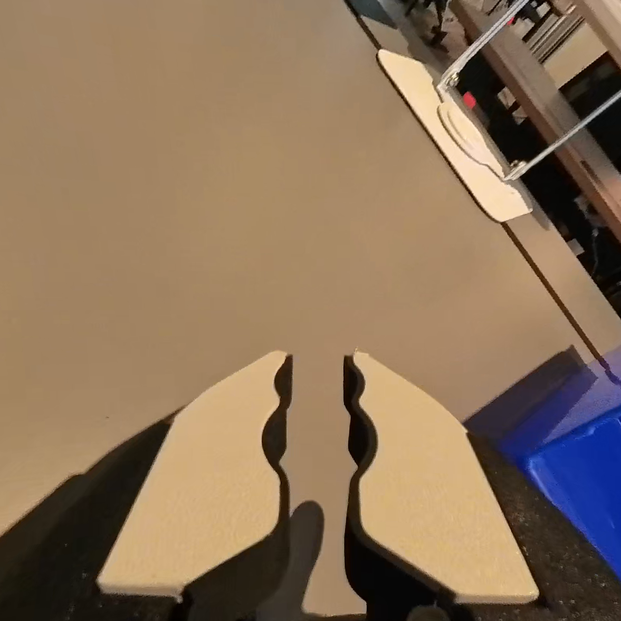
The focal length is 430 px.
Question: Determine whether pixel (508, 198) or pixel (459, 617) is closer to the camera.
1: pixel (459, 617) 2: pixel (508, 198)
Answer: 1

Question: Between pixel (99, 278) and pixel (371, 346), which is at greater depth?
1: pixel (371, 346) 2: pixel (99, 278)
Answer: 1

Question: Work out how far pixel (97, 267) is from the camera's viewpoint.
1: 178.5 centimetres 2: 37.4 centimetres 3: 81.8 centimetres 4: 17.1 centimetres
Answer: 4

